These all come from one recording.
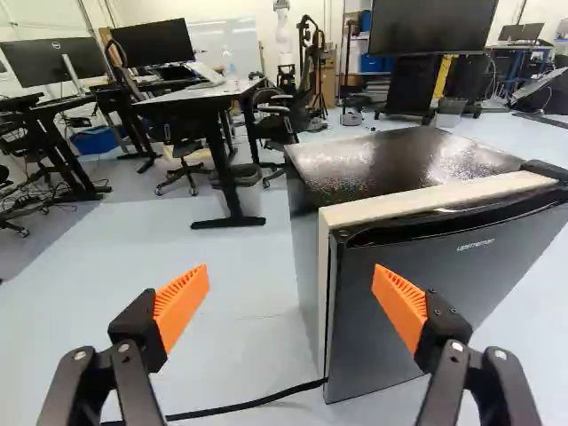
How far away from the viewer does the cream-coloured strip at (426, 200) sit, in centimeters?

33.2 centimeters.

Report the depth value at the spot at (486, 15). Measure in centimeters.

242.2 centimeters.

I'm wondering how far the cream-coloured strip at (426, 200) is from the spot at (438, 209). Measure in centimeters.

2.5 centimeters.

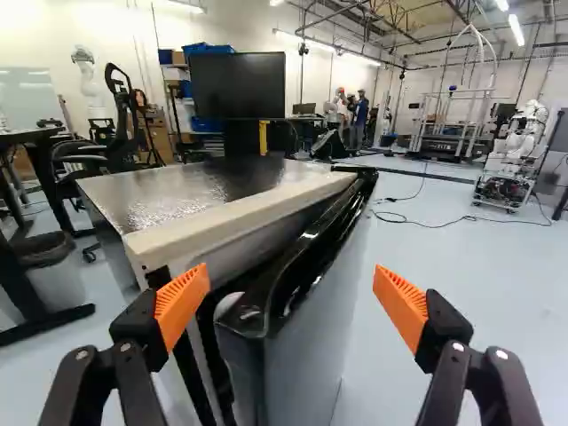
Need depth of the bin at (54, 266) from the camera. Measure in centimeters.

96.3 centimeters.

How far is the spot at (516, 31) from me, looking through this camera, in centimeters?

426.2 centimeters.

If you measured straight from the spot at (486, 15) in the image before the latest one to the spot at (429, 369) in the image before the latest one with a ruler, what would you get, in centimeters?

415.9 centimeters.

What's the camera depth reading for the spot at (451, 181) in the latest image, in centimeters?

362.1 centimeters.

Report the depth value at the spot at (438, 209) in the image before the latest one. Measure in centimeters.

31.4 centimeters.

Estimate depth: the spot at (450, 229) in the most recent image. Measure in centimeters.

205.0 centimeters.

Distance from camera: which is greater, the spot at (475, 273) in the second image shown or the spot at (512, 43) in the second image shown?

The spot at (512, 43) in the second image shown.

